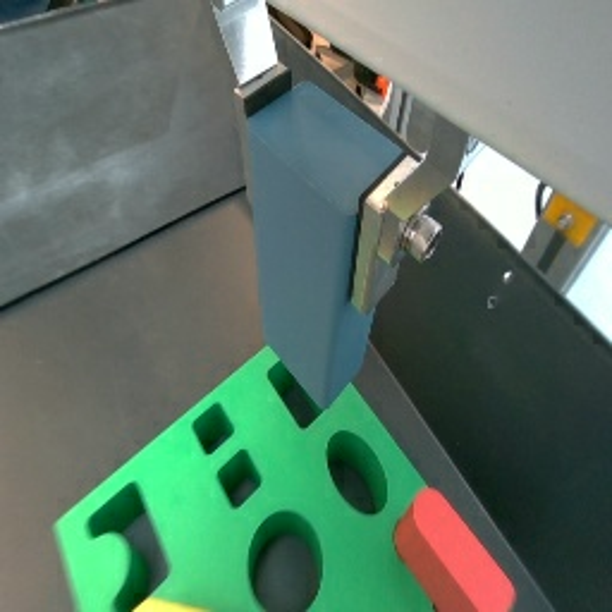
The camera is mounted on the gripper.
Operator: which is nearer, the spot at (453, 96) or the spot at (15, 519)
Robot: the spot at (453, 96)
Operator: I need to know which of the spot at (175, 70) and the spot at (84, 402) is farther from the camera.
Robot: the spot at (175, 70)
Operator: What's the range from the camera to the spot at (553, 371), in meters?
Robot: 0.264 m
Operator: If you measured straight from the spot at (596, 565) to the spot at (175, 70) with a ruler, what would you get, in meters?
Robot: 0.562 m
